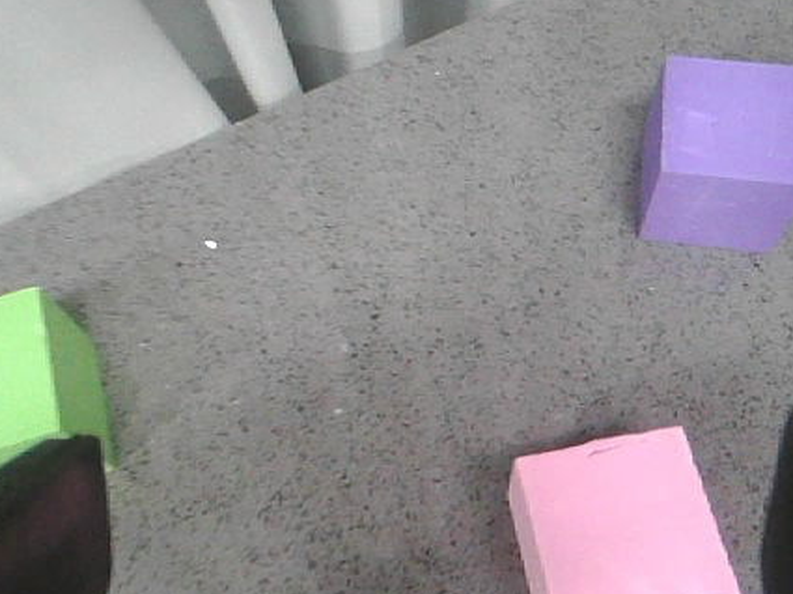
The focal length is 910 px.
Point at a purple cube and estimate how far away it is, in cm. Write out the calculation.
Pixel: (726, 144)
Endpoints: (721, 244), (737, 62)
Apparent size = √((737 − 721)² + (244 − 62)²) = 183 px
True size ≈ 7.9 cm
Depth = focal length × true size ÷ apparent size = 910 × 7.9 ÷ 183 = 39.3 cm
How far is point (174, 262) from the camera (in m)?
0.424
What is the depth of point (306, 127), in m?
0.454
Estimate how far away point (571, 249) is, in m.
0.421
